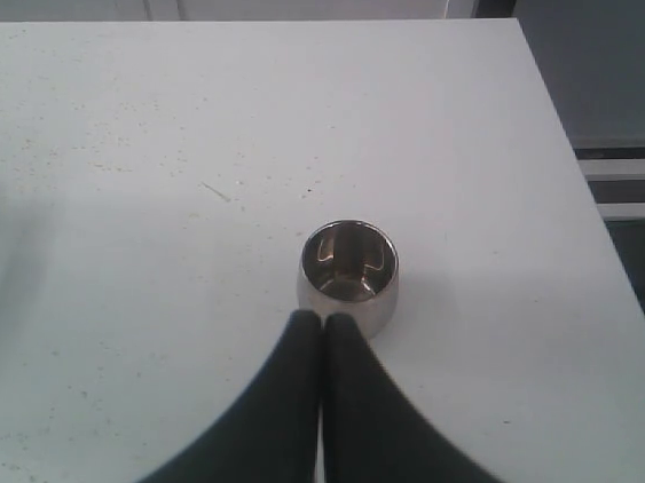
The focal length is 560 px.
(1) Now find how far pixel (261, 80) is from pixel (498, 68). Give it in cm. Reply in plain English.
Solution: ~26.3 cm
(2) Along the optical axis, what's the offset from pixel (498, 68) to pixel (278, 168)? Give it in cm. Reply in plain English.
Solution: Approximately -8.4 cm.
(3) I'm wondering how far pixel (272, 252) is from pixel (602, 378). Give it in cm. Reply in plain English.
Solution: It's about 26.6 cm.
